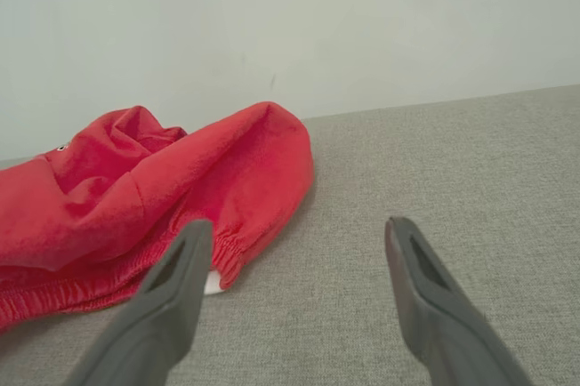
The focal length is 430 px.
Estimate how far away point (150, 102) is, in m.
0.628
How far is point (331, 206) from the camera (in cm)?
28.8
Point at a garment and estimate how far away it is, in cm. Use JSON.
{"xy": [100, 222], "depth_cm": 21.5}
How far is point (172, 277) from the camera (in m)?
0.091
